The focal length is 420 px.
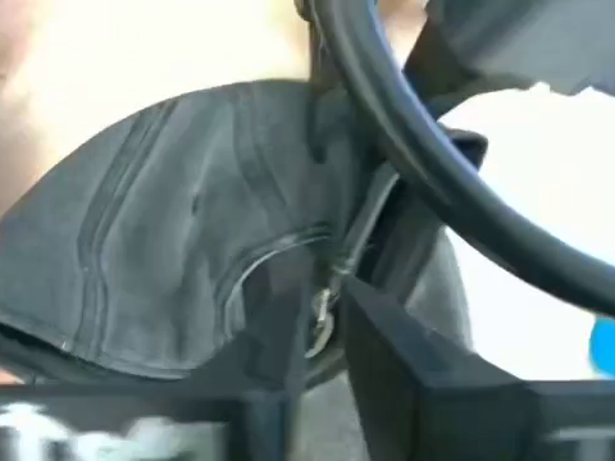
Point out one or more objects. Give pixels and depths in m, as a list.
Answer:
- crown [140, 255]: 0.185 m

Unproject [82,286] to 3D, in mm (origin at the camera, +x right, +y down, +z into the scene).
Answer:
(-97, 24, 175)

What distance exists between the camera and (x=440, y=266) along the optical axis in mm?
227

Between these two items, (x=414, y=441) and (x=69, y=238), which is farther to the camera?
(x=69, y=238)

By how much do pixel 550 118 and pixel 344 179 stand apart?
6.45 inches

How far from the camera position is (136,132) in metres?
0.19

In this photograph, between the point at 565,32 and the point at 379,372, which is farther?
the point at 565,32

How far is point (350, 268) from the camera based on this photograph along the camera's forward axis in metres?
0.19

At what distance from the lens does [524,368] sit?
0.803 feet

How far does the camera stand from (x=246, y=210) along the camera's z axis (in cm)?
19.9

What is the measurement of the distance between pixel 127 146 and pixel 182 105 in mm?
32

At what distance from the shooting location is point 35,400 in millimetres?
34

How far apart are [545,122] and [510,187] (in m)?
0.05

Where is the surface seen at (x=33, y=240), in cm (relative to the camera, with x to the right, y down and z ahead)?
(-11.6, 0.4, 17.1)

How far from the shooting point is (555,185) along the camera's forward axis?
0.26 m

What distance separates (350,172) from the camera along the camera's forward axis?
19.1cm

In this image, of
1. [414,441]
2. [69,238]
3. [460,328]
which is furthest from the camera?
[460,328]

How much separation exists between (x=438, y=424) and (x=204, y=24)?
0.713 ft
